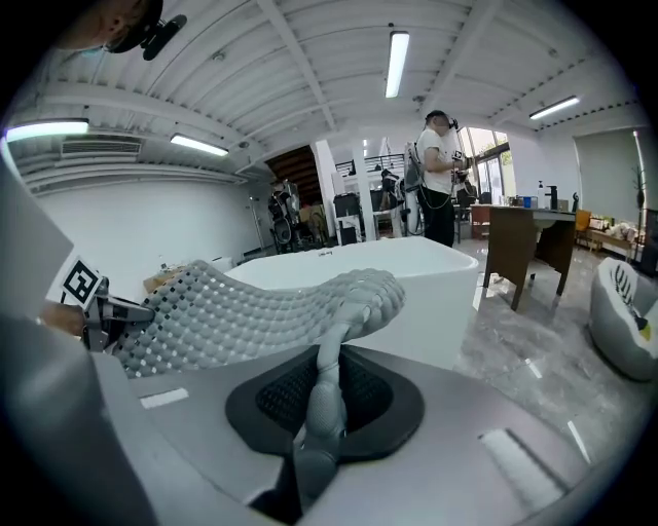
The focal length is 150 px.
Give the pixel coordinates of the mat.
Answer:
[236,313]

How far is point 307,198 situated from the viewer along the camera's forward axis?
4595 mm

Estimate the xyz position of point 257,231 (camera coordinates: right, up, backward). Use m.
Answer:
(-2.315, 1.097, -4.714)

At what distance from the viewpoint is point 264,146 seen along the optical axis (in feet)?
9.323

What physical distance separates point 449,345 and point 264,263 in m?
1.193

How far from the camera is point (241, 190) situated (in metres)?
4.057

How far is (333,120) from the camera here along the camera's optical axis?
225.9 centimetres

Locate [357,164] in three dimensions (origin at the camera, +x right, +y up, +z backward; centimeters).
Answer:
(55.5, 199.5, -274.2)

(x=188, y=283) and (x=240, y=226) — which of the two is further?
(x=240, y=226)

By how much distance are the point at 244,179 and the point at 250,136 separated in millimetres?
1832

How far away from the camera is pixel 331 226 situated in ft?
11.631

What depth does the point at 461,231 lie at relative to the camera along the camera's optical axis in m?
2.897

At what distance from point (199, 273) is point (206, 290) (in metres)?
0.050

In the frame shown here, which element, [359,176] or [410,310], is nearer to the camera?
[410,310]

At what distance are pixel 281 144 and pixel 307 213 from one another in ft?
5.448

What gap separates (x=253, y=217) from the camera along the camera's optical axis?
4578mm

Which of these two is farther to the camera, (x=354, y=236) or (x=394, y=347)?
(x=354, y=236)

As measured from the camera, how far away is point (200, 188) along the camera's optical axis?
2.812 metres
